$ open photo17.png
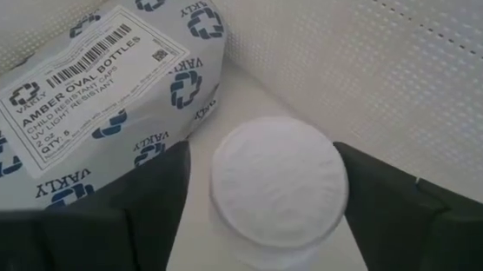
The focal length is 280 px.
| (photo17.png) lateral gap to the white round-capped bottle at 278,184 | 0.004 m to the right. |
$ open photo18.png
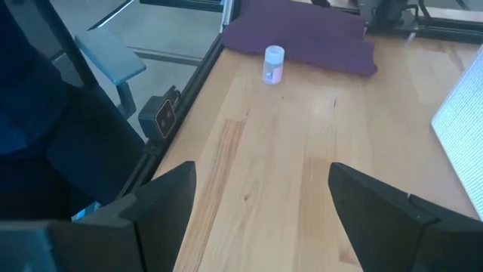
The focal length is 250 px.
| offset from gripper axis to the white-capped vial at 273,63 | 0.044 m to the right, 0.024 m up. |
